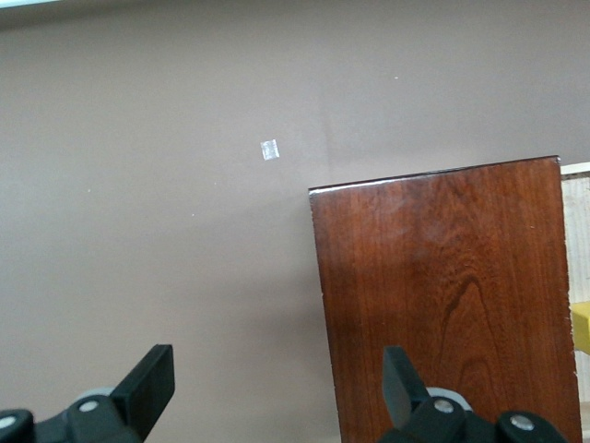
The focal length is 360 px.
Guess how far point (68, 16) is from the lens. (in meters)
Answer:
The camera is 0.576m from point (68, 16).
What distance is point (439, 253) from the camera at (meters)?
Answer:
I'd estimate 0.370m.
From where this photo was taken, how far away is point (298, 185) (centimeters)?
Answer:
Looks like 57.8cm.
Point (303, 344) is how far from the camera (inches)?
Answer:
It's 23.5in away.
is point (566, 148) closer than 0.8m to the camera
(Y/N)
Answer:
Y.
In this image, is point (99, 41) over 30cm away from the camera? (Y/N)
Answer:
Y.
